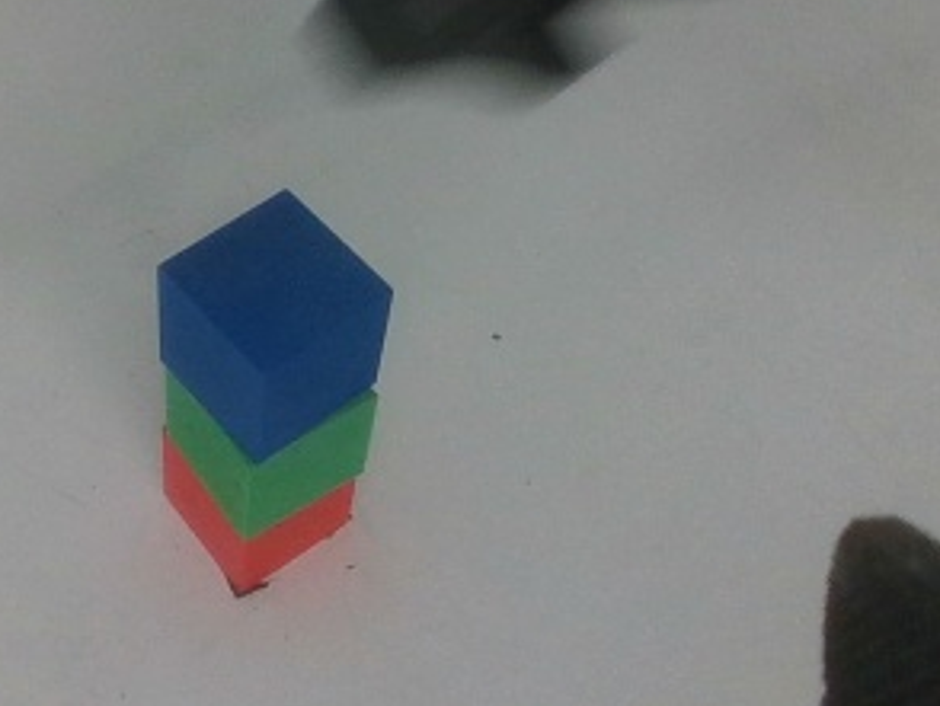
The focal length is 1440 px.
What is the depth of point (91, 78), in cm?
67.3
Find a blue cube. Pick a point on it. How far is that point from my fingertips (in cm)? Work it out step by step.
Where the fingertips would meet: at (397, 623), depth ≈ 11.9 cm
Blue cube: at (276, 305), depth ≈ 42.3 cm
Ahead = object depth - fingertip depth = 42.3 - 11.9 = 30.4 cm
Right of the fingertips ≈ -2.6 cm
Down from the fingertips ≈ -2.0 cm
Total distance = √(ahead² + right² + down²) = √(30.4² + (-2.6)² + (-2.0)²) = 30.6 cm
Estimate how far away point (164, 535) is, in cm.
53.6
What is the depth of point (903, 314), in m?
0.61
